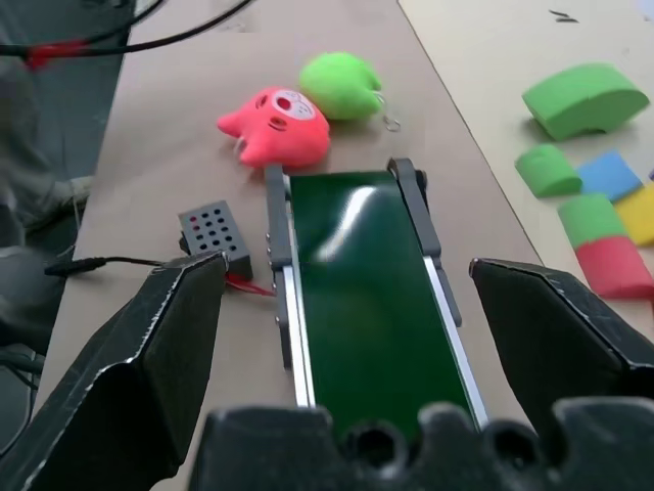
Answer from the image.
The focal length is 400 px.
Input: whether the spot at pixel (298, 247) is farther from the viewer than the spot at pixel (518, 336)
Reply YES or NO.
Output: YES.
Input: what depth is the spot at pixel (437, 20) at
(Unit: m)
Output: 0.601 m.
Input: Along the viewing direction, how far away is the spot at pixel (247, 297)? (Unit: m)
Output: 0.306 m.
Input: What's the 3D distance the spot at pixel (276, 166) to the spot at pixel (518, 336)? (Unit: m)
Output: 0.232 m.
